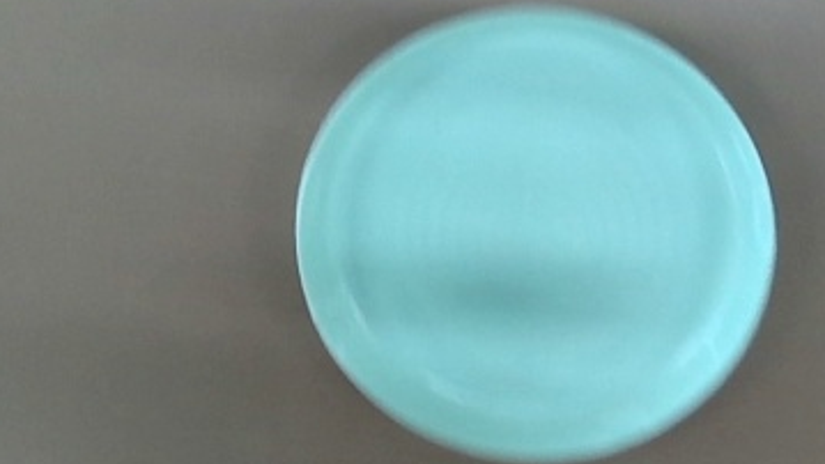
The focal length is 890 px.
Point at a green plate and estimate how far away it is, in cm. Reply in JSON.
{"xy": [536, 200], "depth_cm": 35.4}
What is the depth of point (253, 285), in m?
0.379
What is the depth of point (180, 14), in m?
0.342
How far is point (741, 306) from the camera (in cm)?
35.4
